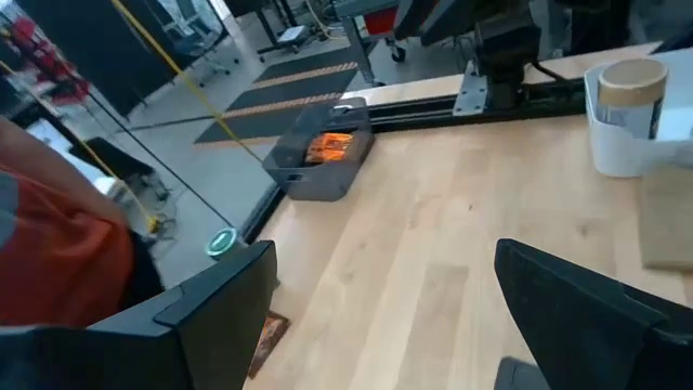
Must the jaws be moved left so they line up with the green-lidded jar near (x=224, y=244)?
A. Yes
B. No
A.
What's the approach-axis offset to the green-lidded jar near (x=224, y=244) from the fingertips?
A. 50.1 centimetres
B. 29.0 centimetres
B.
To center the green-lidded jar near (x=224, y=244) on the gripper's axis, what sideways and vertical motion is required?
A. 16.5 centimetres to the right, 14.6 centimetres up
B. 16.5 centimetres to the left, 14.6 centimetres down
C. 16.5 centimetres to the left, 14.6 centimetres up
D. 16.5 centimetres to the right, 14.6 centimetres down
B.
